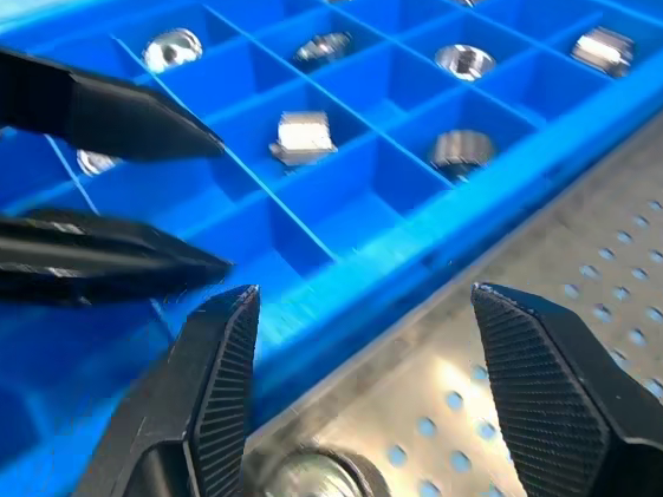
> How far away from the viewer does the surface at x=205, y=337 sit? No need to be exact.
Roughly 8 centimeters
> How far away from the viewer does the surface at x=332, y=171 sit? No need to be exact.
Roughly 20 centimeters
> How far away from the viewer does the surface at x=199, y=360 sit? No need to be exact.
Roughly 7 centimeters
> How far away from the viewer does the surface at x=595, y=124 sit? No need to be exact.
Roughly 19 centimeters
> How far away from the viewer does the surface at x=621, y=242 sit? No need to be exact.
Roughly 22 centimeters
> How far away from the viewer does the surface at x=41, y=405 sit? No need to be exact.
Roughly 16 centimeters
